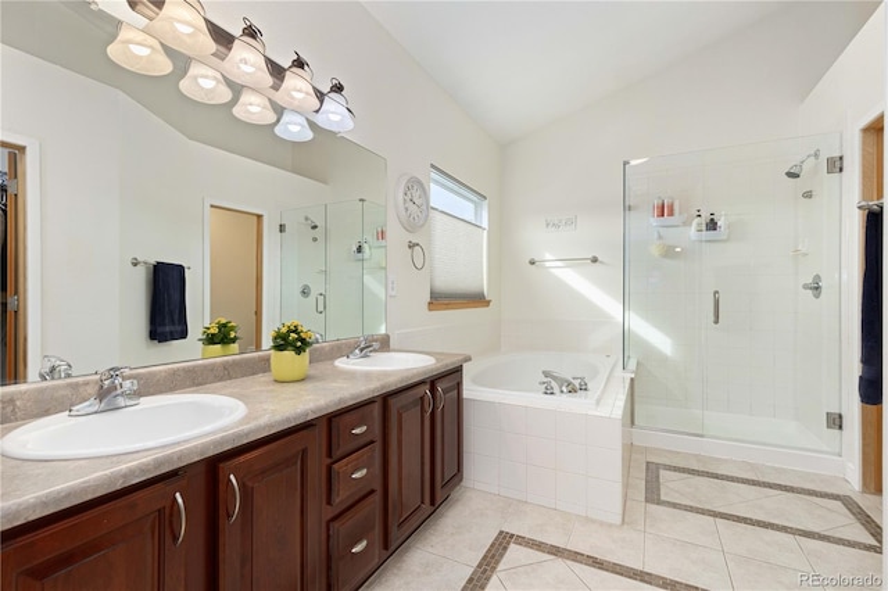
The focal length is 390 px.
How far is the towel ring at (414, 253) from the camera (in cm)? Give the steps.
Opposite edges: (413, 240), (420, 270)
Real size ≈ 20.6 cm
Size in pixels = √((420 - 413)² + (270 - 240)²) = 31 px
Depth = focal length × real size / size in pixels = 390 × 20.6 / 31 = 259.2 cm
